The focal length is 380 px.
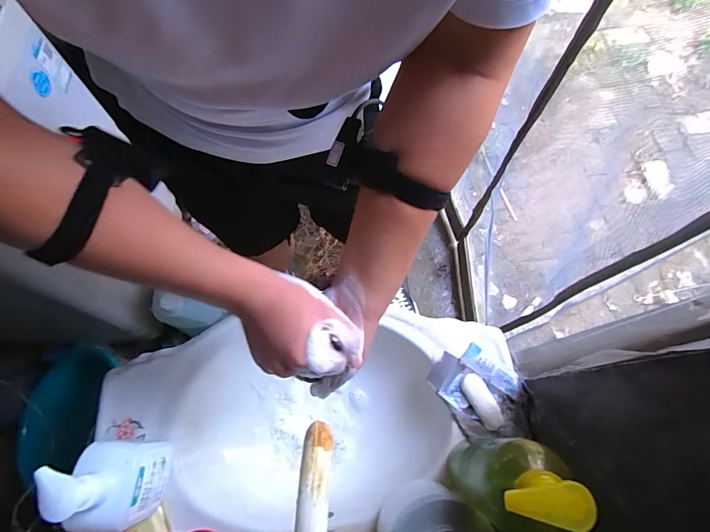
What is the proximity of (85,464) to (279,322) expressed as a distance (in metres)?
0.253

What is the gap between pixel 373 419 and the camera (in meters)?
0.616

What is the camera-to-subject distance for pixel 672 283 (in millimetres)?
1940

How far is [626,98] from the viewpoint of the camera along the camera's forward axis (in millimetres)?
2274

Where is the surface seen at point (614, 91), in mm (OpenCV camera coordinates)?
(1591, -1069, 2293)

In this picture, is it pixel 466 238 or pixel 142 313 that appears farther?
pixel 466 238

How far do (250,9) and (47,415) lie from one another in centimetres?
130.7

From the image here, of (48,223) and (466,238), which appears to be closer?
(48,223)

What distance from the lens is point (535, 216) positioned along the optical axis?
1836mm

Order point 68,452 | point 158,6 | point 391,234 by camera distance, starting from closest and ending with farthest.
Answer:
point 158,6 < point 391,234 < point 68,452

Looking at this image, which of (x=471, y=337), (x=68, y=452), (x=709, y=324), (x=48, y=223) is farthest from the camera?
(x=68, y=452)

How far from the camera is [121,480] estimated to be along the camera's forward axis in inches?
15.33

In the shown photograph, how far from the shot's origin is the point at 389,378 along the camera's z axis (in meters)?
0.627

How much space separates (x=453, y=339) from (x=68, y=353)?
1202 millimetres

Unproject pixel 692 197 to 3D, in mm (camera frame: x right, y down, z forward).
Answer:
(1921, -392, 2132)

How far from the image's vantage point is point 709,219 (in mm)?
445

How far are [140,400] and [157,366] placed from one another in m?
0.048

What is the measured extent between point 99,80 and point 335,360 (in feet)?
1.485

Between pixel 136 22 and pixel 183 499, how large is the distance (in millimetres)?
533

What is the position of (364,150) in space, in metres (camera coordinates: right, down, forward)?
(0.009, -0.113, 0.369)

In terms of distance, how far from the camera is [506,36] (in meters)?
0.293

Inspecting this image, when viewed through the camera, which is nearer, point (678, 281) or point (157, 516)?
point (157, 516)

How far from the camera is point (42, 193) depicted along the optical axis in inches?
10.52
